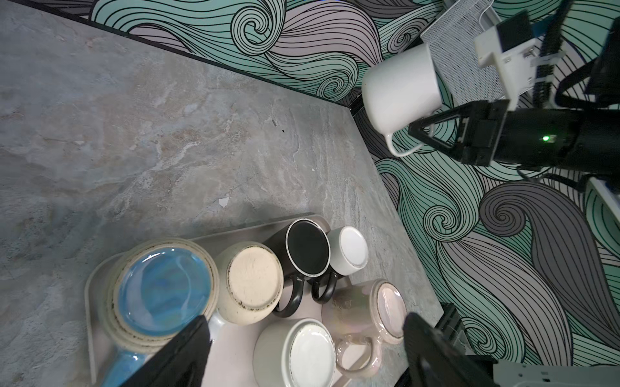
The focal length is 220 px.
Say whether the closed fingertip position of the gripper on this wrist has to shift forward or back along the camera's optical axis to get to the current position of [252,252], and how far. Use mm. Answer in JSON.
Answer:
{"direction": "forward", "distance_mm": 162}

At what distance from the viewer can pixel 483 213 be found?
2.045 feet

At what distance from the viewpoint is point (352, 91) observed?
0.81 metres

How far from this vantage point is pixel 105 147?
295mm

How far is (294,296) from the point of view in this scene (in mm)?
279

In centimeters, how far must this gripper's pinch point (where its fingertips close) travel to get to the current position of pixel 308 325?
20.5

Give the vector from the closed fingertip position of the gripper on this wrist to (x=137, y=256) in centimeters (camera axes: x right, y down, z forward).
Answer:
(-13.3, -0.9, 7.9)

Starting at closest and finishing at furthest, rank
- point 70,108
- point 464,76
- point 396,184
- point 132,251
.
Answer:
1. point 132,251
2. point 70,108
3. point 464,76
4. point 396,184

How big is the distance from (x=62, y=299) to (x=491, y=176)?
34.21 inches

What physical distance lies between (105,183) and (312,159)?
1.306ft

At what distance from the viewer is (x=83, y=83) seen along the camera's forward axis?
311 millimetres

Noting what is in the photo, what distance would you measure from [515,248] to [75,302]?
2.870ft

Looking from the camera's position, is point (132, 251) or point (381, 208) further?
point (381, 208)

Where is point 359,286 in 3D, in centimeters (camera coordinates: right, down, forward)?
(8.8, 13.2, 35.3)

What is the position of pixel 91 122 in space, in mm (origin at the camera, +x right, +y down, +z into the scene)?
(-293, -99, 297)

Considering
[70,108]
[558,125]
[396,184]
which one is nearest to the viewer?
[558,125]

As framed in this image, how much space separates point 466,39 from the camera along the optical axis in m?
0.57

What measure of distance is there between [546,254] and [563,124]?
52.1cm

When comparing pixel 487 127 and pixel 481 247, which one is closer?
pixel 487 127

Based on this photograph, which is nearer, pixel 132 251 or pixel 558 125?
pixel 132 251

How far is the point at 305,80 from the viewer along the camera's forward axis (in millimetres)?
682

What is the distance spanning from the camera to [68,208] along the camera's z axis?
0.25 metres

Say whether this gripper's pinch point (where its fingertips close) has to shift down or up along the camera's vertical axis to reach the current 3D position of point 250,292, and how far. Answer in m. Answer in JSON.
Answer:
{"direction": "down", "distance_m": 0.045}

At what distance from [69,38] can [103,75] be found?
6.6 cm

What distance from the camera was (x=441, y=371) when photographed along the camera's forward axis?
0.222 ft

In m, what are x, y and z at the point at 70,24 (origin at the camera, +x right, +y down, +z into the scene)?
(-0.362, -0.253, 0.335)

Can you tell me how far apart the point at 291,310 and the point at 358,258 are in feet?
0.43
